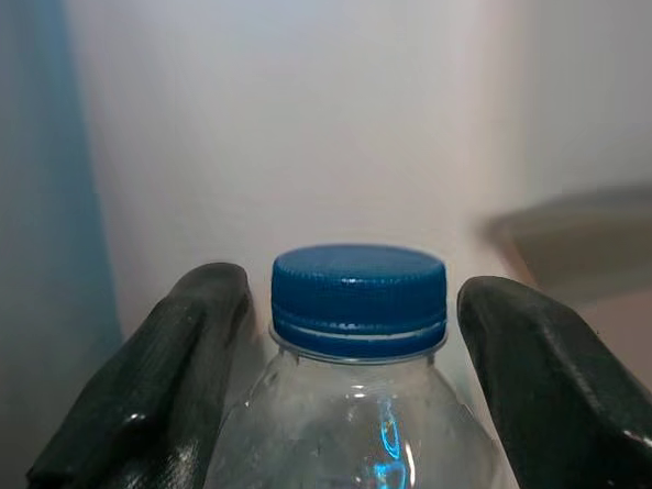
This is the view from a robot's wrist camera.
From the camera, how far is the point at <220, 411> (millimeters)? 76
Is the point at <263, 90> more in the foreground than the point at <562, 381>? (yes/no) No.
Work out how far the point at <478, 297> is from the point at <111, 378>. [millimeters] 65
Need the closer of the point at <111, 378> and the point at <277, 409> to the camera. point at <111, 378>
